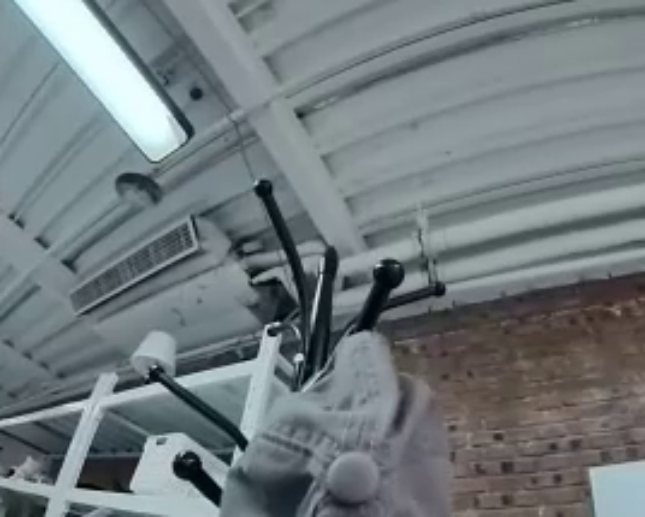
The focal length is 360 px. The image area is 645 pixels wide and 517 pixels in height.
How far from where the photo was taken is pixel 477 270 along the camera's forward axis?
1.446 metres

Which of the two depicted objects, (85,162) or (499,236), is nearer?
(499,236)

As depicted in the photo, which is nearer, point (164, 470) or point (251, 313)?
point (164, 470)

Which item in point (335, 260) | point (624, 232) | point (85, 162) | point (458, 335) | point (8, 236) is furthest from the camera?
point (8, 236)

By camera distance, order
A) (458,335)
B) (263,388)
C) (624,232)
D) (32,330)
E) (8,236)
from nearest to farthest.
(263,388), (624,232), (458,335), (8,236), (32,330)

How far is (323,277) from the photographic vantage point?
0.498 meters

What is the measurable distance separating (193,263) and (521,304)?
157.4cm

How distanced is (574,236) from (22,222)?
300.5cm

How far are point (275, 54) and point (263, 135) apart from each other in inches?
13.02

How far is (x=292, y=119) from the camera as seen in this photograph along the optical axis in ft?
5.053

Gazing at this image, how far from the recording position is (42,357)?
3.371m

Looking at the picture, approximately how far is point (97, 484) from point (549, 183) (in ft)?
10.181

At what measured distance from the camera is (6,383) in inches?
161.81

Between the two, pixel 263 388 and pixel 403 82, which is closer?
pixel 263 388

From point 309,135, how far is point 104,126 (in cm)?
96.3

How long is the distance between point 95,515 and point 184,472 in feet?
4.914

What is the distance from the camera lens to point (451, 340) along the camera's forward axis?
152.6 centimetres

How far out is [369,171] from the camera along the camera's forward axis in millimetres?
1707

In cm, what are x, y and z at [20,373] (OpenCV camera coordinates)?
(-394.4, 121.7, 374.4)

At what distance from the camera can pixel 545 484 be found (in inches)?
35.80

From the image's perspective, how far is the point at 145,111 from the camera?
1.190m

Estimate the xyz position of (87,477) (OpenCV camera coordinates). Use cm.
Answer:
(-167.7, 141.3, 193.6)

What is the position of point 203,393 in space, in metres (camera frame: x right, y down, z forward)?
(-0.407, 0.436, 1.125)
